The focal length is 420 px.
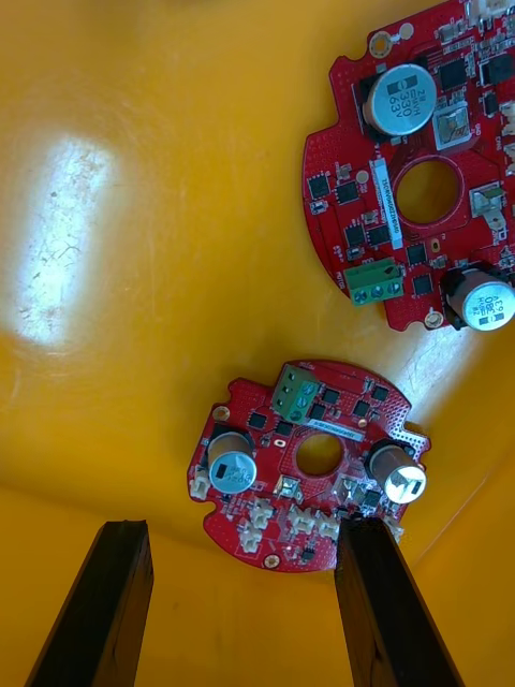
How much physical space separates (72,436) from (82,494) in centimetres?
2.9

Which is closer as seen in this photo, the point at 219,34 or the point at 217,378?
the point at 219,34

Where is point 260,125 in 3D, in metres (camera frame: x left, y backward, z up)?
(-0.004, -0.124, 0.061)

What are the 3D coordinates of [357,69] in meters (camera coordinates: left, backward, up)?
(-0.031, -0.116, 0.073)

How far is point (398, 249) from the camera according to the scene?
13.5 cm

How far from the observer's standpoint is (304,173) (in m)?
0.13

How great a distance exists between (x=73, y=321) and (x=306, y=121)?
98 millimetres

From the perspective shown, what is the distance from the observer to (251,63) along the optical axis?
4.62 inches

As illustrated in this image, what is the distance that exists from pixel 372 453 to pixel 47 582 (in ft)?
0.42

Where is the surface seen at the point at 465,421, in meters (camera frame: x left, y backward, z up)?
(-0.089, -0.171, -0.036)

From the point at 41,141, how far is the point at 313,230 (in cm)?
8.5

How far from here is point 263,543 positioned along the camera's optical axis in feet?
0.55

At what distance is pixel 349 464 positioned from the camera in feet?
0.54

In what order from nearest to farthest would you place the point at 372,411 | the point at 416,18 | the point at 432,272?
the point at 416,18 < the point at 432,272 < the point at 372,411

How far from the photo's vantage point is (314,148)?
0.12 metres

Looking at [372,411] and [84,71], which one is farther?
[372,411]

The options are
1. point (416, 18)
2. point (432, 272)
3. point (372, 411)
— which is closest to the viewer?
point (416, 18)

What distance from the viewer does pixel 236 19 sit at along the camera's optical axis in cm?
11.3

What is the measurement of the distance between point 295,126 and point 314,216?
27mm

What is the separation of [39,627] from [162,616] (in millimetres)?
43

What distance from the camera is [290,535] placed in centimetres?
16.8

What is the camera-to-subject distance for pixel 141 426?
16.1 centimetres
